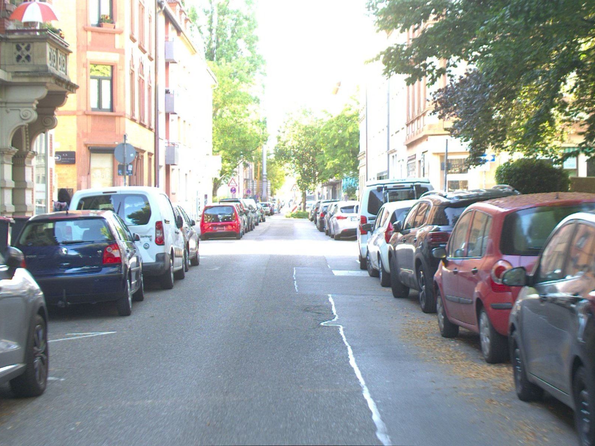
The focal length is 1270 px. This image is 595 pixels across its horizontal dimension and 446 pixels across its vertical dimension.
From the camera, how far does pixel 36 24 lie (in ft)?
102

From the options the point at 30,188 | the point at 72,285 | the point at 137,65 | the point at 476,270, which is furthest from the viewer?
the point at 137,65

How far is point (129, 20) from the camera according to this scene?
4971 centimetres

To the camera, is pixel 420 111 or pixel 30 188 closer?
pixel 30 188

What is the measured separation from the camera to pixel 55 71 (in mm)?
28606

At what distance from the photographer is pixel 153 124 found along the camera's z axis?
56.1 m

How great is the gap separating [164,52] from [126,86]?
416 inches

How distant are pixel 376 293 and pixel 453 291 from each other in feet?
20.8

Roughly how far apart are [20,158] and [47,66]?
84.7 inches

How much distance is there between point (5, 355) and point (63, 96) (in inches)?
915

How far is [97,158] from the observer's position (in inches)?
1928

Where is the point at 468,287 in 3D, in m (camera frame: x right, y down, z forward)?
(1.79, 0.67, 13.34)

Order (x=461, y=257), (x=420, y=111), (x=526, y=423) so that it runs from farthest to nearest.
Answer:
(x=420, y=111)
(x=461, y=257)
(x=526, y=423)

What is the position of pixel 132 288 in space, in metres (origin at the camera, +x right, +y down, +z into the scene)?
(-2.20, 0.87, 17.05)

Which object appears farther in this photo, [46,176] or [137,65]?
[137,65]

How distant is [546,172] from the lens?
31.8m

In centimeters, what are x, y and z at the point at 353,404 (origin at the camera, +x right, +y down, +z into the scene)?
(43, 138, 972)

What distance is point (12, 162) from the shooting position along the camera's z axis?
2845 cm

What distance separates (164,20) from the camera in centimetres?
6048

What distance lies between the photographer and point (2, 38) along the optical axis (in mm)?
27537

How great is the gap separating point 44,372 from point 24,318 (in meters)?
0.79

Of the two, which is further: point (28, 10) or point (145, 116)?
point (145, 116)

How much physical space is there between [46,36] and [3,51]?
1.36 m
